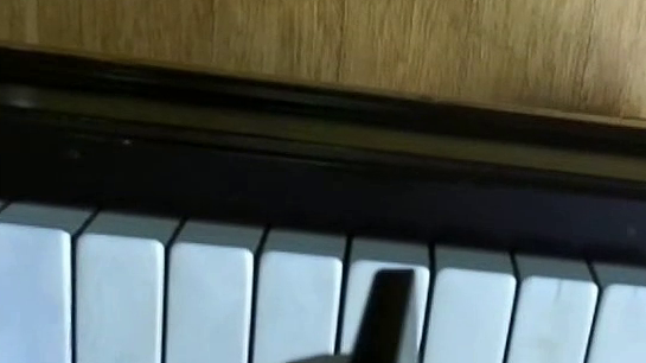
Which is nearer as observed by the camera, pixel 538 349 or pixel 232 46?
pixel 538 349

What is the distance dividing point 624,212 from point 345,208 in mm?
77

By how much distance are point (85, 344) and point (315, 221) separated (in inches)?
2.66

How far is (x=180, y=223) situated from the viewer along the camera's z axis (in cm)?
24.3

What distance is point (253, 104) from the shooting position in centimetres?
27.9

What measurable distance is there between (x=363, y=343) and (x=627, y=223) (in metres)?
0.13

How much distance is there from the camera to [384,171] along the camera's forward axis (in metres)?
0.24

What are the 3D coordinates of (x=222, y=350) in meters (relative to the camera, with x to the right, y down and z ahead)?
(-0.026, 0.045, 0.240)

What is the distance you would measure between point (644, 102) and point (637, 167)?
25.95 inches

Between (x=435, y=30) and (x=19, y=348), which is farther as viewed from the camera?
(x=435, y=30)

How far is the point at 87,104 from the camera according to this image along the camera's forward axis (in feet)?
0.85

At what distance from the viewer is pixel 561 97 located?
0.86 meters

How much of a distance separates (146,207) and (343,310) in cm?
6.0

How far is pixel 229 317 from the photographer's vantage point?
9.31 inches

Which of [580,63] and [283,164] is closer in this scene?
[283,164]

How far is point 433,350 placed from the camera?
0.760ft

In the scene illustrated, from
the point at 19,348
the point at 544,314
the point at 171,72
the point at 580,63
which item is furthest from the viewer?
the point at 580,63

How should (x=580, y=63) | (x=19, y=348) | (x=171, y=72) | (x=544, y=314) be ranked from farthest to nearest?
1. (x=580, y=63)
2. (x=171, y=72)
3. (x=19, y=348)
4. (x=544, y=314)

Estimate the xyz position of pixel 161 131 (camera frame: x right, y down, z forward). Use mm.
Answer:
(-42, -13, 244)

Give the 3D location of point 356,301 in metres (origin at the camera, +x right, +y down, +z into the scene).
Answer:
(0.009, 0.032, 0.231)

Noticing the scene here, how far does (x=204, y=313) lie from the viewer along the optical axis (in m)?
0.24

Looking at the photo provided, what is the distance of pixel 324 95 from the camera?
282mm

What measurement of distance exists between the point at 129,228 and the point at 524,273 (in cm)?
10.4
